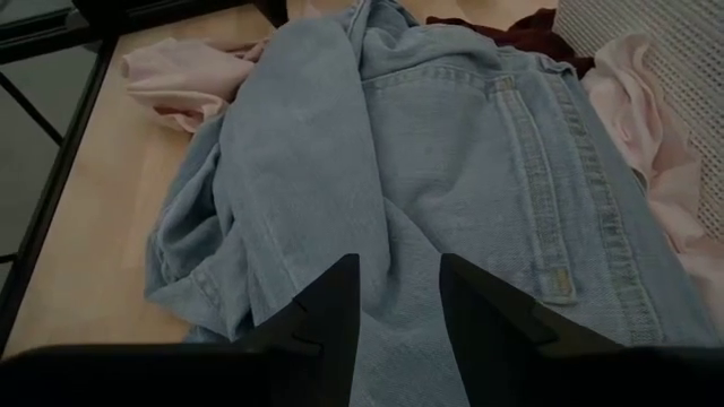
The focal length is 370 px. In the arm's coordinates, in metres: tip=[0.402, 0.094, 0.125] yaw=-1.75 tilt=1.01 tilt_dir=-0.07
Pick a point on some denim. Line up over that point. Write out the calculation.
Denim: pixel (405, 146)
Spot straight below the gripper: (410, 330)
Error right in the picture ≈ 0.005 m
Error up in the picture ≈ 0.102 m
Picture right, in the arm's axes = (cos(yaw), sin(yaw)) = (cos(-1.75), sin(-1.75)) = (-0.178, -0.984)
Picture up, in the arm's axes = (-sin(yaw), cos(yaw)) = (0.984, -0.178)
Move = error right × picture right + error up × picture up = 0.005 × (-0.178, -0.984) + 0.102 × (0.984, -0.178) = (0.099, -0.023) m
New position = tip + move = (0.402, 0.094) + (0.099, -0.023) = (0.501, 0.071) m
Distance to move = √(0.099² + (-0.023)²) = 0.102 m
Lined up already (within 0.02 m)? 0.102 ≥ 0.02, so no
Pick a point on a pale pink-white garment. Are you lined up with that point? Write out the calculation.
Pale pink-white garment: pixel (641, 124)
Spot straight below the gripper: (410, 330)
Error right in the picture ≈ 0.140 m
Error up in the picture ≈ 0.113 m
Picture right, in the arm's axes = (cos(yaw), sin(yaw)) = (cos(-1.75), sin(-1.75)) = (-0.178, -0.984)
Picture up, in the arm's axes = (-sin(yaw), cos(yaw)) = (0.984, -0.178)
Move = error right × picture right + error up × picture up = 0.140 × (-0.178, -0.984) + 0.113 × (0.984, -0.178) = (0.086, -0.158) m
New position = tip + move = (0.402, 0.094) + (0.086, -0.158) = (0.488, -0.064) m
Distance to move = √(0.086² + (-0.158)²) = 0.180 m
Lined up (within 0.02 m)? 0.180 ≥ 0.02, so no
